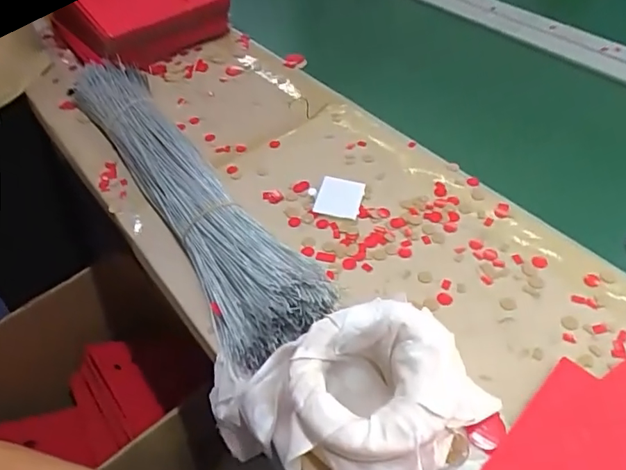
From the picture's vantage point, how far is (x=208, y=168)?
0.558 m

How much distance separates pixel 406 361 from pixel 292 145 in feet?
1.179

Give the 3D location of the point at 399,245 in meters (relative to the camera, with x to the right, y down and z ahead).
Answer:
(0.087, 0.010, 0.524)

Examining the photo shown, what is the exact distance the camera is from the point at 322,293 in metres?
0.443

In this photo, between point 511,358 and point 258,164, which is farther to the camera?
point 258,164

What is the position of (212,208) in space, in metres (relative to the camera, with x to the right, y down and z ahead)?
(-0.099, -0.026, 0.509)

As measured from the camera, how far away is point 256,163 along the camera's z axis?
0.634 m

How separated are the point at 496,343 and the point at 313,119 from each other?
14.97 inches

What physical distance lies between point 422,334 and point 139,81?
1.854ft

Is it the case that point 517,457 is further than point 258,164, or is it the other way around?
point 258,164

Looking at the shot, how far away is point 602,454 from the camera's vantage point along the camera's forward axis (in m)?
0.369

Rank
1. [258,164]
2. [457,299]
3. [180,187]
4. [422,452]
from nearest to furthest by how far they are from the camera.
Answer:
[422,452] → [457,299] → [180,187] → [258,164]

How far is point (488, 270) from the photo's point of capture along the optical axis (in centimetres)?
49.5

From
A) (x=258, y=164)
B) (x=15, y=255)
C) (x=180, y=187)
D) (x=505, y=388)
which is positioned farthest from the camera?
(x=15, y=255)

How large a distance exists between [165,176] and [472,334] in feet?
1.147

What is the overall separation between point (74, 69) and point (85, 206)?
0.236 metres

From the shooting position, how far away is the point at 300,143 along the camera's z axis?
0.653m

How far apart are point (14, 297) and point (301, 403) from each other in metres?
0.833

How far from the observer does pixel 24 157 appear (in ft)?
2.949

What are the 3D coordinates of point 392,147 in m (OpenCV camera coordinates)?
(0.100, -0.111, 0.654)

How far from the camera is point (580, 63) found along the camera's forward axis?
0.777 m

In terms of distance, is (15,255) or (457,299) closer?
(457,299)

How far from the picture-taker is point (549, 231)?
522 millimetres
